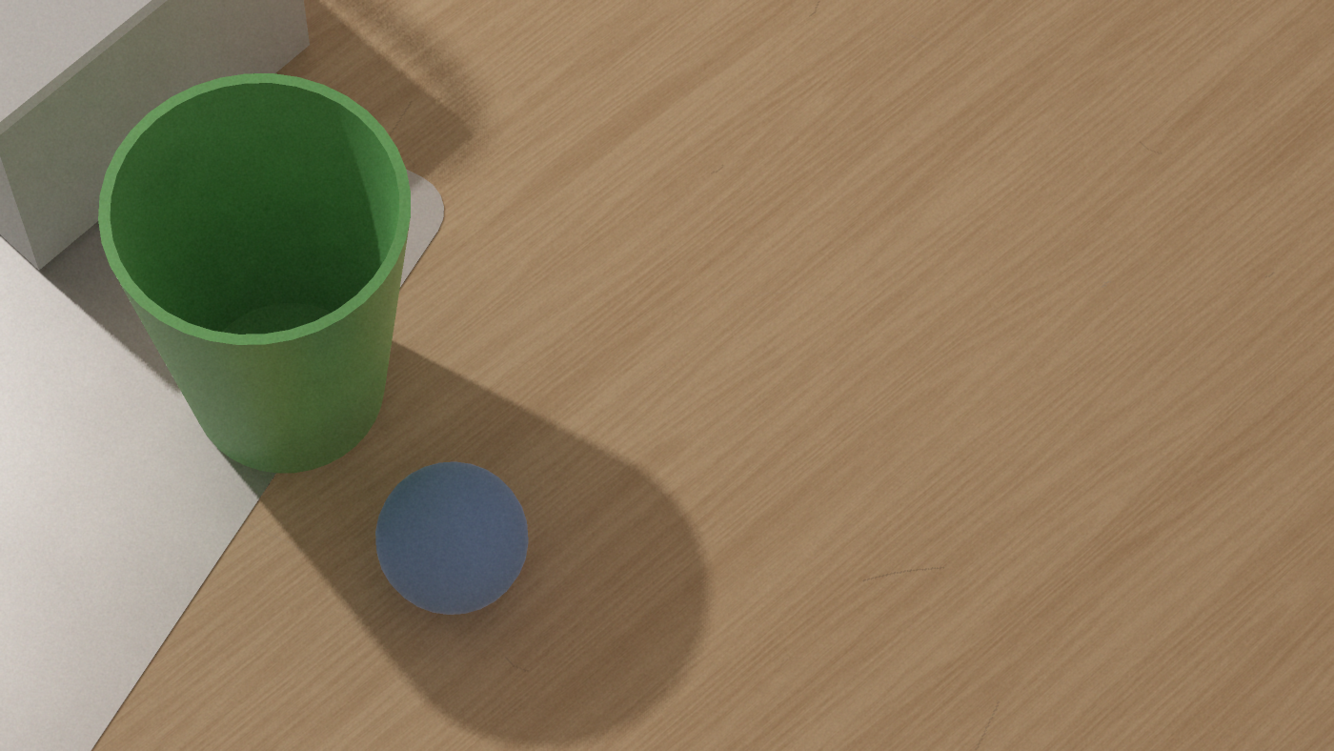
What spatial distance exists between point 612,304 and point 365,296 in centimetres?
13.9

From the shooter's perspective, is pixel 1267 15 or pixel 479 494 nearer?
pixel 479 494

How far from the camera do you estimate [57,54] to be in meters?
0.779

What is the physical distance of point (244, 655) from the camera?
0.790 metres

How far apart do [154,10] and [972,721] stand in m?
0.306

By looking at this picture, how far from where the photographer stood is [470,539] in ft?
2.510

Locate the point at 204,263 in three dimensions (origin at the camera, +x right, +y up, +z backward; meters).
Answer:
(-0.132, 0.032, -0.799)

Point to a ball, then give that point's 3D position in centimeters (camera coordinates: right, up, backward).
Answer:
(452, 537), at (-5.9, -4.4, -76.4)

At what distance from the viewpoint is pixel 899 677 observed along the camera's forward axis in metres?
0.796

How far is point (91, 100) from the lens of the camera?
795 mm

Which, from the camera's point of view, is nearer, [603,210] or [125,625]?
[125,625]

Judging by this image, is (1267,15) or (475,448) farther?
(1267,15)

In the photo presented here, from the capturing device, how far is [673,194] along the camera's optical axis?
861 mm

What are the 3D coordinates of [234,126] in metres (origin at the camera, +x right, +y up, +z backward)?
(-0.117, 0.068, -0.759)

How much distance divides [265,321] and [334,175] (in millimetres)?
75

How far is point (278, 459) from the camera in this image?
802 mm

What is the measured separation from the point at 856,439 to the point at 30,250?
0.823 feet

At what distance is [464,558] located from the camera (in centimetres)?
76.5
